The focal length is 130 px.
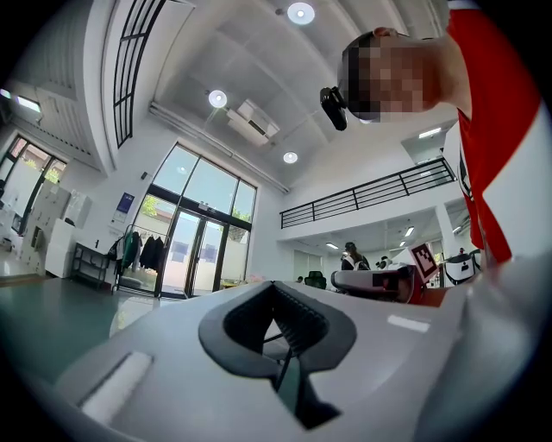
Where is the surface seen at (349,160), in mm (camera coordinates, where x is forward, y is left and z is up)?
(4198, -2815, 2186)

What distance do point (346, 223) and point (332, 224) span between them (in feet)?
1.470

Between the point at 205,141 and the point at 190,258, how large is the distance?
11.956ft

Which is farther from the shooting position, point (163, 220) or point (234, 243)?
point (234, 243)

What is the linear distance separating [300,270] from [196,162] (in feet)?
20.527

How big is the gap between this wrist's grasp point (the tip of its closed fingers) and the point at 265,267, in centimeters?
478.4

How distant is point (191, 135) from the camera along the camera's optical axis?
328.4 cm

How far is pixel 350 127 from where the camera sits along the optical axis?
13.174 ft

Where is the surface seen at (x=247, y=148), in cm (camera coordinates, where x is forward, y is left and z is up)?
(495.2, 107.8, 293.9)

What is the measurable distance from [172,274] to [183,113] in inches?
195.17

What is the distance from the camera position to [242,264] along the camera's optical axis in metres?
4.256

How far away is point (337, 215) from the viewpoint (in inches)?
156.04

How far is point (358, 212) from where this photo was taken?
3.536 meters

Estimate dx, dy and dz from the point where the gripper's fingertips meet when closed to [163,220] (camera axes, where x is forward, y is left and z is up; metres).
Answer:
(2.651, 2.855, 0.008)

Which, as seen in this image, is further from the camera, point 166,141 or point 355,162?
point 355,162

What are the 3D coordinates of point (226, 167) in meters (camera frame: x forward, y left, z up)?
(4.449, 1.749, 1.876)

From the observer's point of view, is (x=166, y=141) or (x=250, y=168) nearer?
(x=166, y=141)

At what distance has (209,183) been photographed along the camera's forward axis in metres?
4.002

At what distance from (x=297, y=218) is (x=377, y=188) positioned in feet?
9.863

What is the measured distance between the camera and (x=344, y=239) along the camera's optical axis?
5.196m

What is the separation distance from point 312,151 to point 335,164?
49.88 inches

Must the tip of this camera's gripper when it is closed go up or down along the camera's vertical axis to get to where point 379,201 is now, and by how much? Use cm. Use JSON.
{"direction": "up", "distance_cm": 56.7}

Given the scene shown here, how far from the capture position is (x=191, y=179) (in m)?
3.530

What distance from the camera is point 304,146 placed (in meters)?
4.995

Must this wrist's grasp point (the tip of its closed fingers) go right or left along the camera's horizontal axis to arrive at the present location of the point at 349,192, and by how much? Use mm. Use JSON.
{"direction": "right", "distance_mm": 2518}
